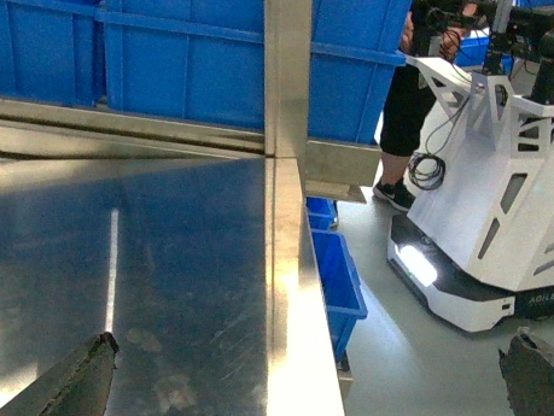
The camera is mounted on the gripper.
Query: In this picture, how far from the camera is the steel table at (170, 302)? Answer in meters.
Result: 0.443 meters
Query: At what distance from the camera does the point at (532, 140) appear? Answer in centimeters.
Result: 139.2 centimeters
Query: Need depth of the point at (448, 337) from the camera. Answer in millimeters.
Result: 1577 millimeters
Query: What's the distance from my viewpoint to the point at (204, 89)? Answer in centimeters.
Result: 79.6 centimeters
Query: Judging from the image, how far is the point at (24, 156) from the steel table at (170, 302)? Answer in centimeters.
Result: 46.9 centimeters
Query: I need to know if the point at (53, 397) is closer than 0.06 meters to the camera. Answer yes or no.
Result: no
